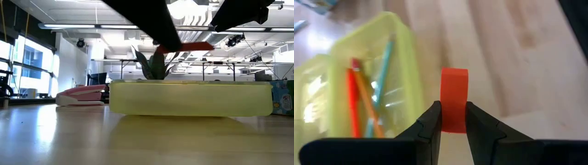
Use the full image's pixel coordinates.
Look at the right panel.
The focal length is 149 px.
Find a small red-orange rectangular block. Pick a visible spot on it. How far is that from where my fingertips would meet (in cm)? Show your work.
Where the fingertips would meet: at (455, 109), depth ≈ 11.0 cm
Small red-orange rectangular block: at (454, 99), depth ≈ 10.0 cm
Forward = object depth − fingertip depth = 10.0 − 11.0 = -1.0 cm
Right of the fingertips ≈ -0.2 cm
Down from the fingertips ≈ -0.8 cm
Distance = √(forward² + right² + down²) = √((-1.0)² + (-0.2)² + (-0.8)²) = 1.3 cm
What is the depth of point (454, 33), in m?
0.197
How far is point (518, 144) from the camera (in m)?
0.047
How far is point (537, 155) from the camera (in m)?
0.039
